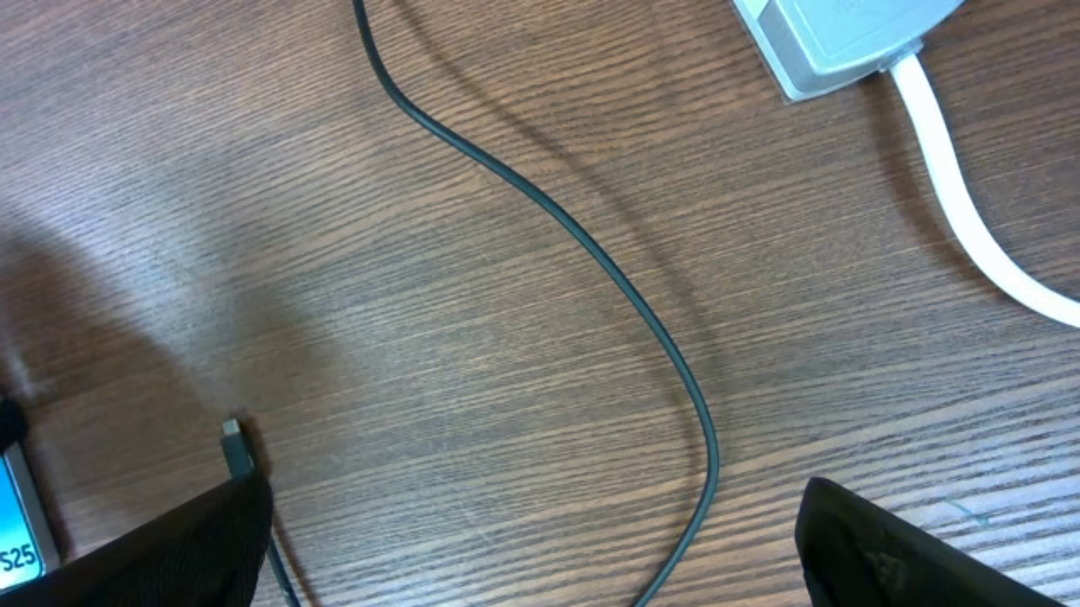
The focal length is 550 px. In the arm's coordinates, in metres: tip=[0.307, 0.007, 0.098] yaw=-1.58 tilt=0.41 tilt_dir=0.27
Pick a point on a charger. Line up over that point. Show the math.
Charger: at (831, 41)
Going straight down, the gripper lands at: (571, 386)
Error right in the image ≈ 0.079 m
Error up in the image ≈ 0.114 m
Image right, in the arm's axes = (cos(yaw), sin(yaw)) = (cos(-1.58), sin(-1.58)) = (-0.009, -1.000)
Image up, in the arm's axes = (-sin(yaw), cos(yaw)) = (1.000, -0.009)
Move = error right * image right + error up * image up = 0.079 * (-0.009, -1.000) + 0.114 * (1.000, -0.009) = (0.113, -0.080) m
Goal = tip + move = (0.307, 0.007) + (0.113, -0.080) = (0.420, -0.073) m
Distance to move = sqrt(0.113^2 + (-0.080)^2) = 0.138 m
Already lined up (within 0.02 m)? 0.138 >= 0.02, so no
